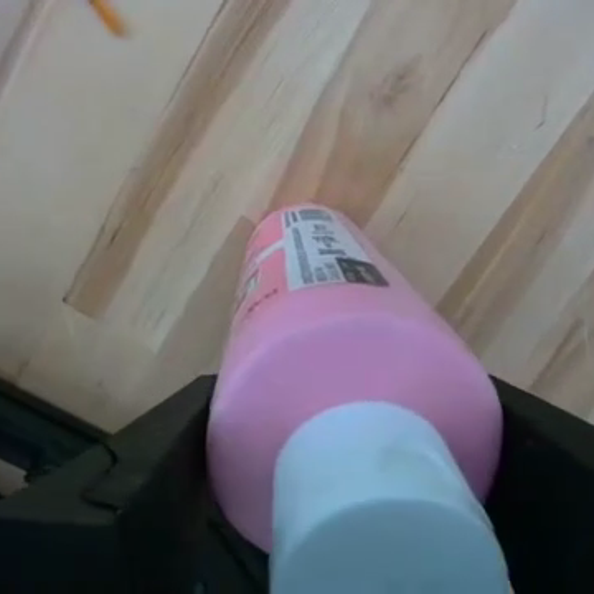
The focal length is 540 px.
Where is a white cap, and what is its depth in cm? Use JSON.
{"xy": [385, 505], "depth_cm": 5.5}
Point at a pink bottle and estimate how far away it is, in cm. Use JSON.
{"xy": [325, 330], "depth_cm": 7.9}
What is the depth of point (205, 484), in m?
0.093
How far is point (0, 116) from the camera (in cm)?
19.3
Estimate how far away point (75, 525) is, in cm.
5.1
